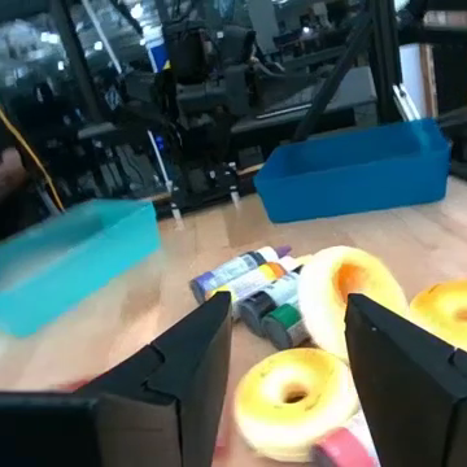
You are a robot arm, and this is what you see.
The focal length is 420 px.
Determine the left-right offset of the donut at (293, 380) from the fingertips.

Just about 2 cm to the right.

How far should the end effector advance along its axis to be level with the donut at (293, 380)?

Around 15 cm to go.

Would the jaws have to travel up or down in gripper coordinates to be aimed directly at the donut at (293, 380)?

Go down.

